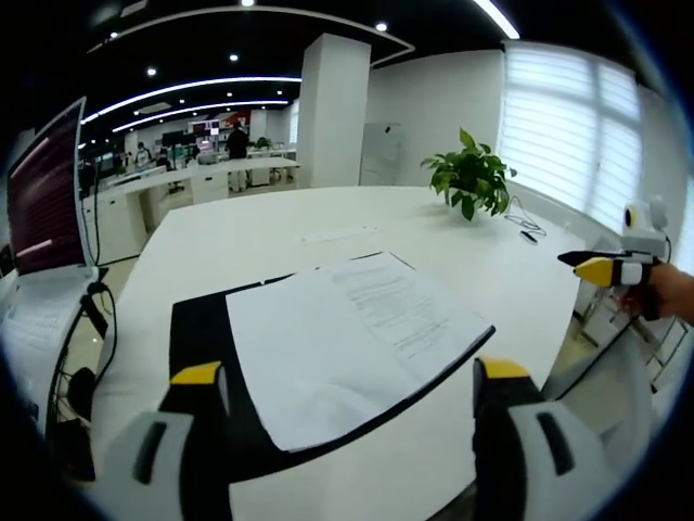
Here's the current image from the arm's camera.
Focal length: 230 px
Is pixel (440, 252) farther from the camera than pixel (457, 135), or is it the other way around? pixel (457, 135)
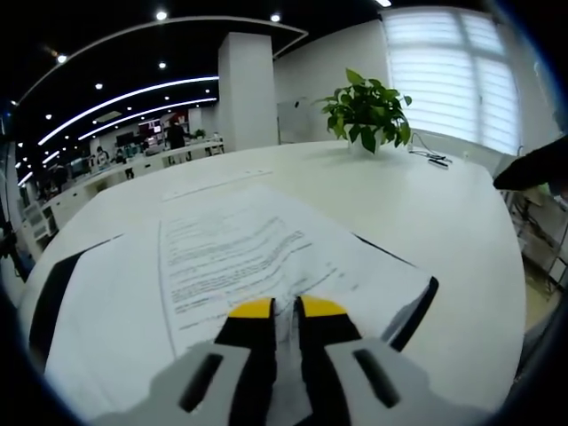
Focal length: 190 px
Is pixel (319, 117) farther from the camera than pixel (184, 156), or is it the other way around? pixel (184, 156)
